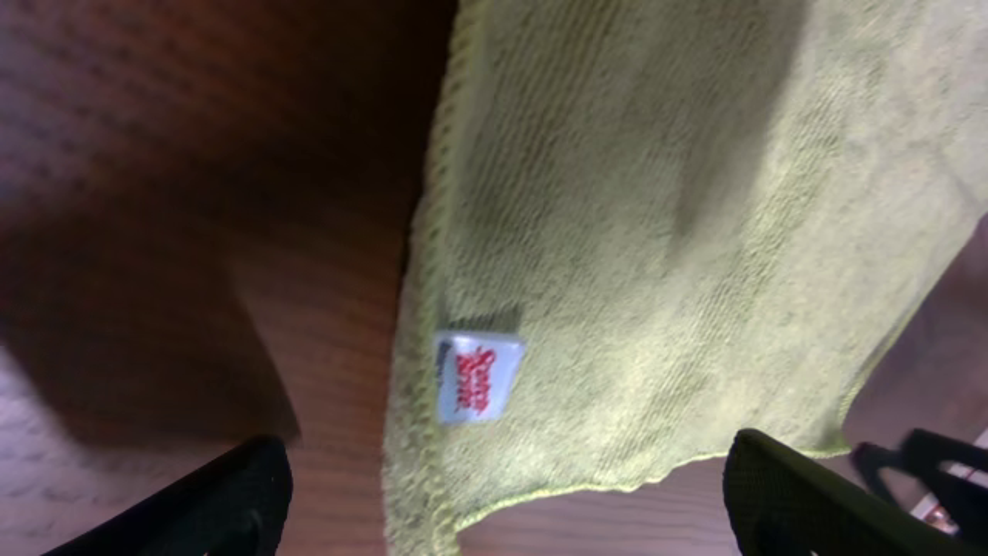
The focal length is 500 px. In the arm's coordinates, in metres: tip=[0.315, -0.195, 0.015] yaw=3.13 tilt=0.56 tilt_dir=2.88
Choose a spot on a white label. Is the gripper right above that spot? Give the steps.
White label: at (479, 355)
Spot straight below the gripper: (454, 400)
Gap right in the picture ≈ 0.007 m
Gap up in the picture ≈ 0.009 m
Picture right, in the arm's axes = (cos(yaw), sin(yaw)) = (cos(3.13), sin(3.13)) = (-1.000, 0.012)
Picture up, in the arm's axes = (-sin(yaw), cos(yaw)) = (-0.012, -1.000)
Move = gap right × picture right + gap up × picture up = 0.007 × (-1.000, 0.012) + 0.009 × (-0.012, -1.000) = (-0.007, -0.009) m
Target = tip + move = (0.315, -0.195) + (-0.007, -0.009) = (0.308, -0.204) m
Distance to move = √((-0.007)² + (-0.009)²) = 0.011 m
Lined up (within 0.02 m)? 0.011 < 0.02, so yes
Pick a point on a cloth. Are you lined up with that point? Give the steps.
Cloth: at (701, 207)
Spot straight below the gripper: (454, 400)
Gap right in the picture ≈ 0.079 m
Gap up in the picture ≈ 0.024 m
Picture right, in the arm's axes = (cos(yaw), sin(yaw)) = (cos(3.13), sin(3.13)) = (-1.000, 0.012)
Picture up, in the arm's axes = (-sin(yaw), cos(yaw)) = (-0.012, -1.000)
Move = gap right × picture right + gap up × picture up = 0.079 × (-1.000, 0.012) + 0.024 × (-0.012, -1.000) = (-0.079, -0.023) m
Target = tip + move = (0.315, -0.195) + (-0.079, -0.023) = (0.236, -0.218) m
Distance to move = √((-0.079)² + (-0.023)²) = 0.082 m
Lined up (within 0.02 m)? 0.082 ≥ 0.02, so no
